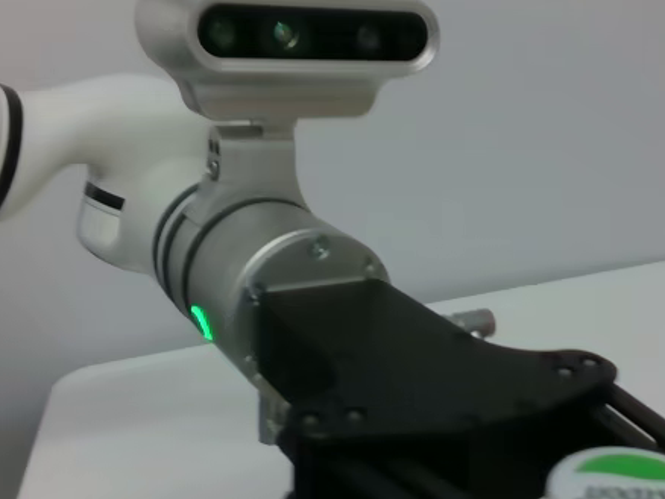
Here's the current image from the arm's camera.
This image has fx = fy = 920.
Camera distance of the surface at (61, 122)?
398 mm
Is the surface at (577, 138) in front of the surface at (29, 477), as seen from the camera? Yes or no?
no
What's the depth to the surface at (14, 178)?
390 mm
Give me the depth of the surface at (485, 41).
717 mm
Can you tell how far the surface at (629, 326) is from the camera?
701 mm
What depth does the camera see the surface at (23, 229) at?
721 mm
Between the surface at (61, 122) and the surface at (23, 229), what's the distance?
347 mm
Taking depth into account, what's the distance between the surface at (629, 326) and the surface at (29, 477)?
445 mm
